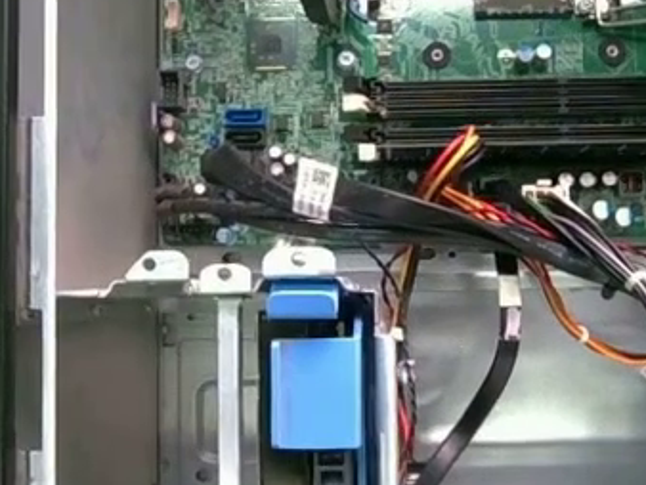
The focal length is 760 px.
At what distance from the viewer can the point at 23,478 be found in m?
0.17

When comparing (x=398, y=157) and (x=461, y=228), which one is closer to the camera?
(x=461, y=228)

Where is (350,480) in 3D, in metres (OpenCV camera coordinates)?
(0.007, 0.058, 0.183)

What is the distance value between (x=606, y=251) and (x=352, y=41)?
0.472 feet

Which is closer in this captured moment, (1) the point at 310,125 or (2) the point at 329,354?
(2) the point at 329,354

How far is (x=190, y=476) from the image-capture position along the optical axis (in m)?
0.33

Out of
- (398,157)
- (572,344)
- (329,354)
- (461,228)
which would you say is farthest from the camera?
(572,344)

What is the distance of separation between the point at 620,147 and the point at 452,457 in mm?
138

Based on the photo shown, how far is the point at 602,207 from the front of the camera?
306mm

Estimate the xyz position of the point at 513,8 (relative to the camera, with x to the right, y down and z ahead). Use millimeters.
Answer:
(81, -100, 320)

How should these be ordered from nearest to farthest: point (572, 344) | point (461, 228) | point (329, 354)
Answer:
1. point (329, 354)
2. point (461, 228)
3. point (572, 344)

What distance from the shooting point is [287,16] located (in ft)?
1.08

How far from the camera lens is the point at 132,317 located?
30.4 cm

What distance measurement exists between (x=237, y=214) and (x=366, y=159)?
6.1 centimetres

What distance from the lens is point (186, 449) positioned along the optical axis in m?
0.33

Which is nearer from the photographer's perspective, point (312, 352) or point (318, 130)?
point (312, 352)

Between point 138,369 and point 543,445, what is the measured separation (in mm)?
176

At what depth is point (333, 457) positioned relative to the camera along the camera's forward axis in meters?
0.18

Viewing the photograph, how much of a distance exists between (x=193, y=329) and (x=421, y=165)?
0.12m

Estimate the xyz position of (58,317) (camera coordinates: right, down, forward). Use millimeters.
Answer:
(-60, 17, 176)

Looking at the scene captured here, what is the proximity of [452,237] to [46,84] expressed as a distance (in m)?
0.14

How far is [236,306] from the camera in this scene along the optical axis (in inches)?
7.31

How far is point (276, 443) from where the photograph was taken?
0.583 ft
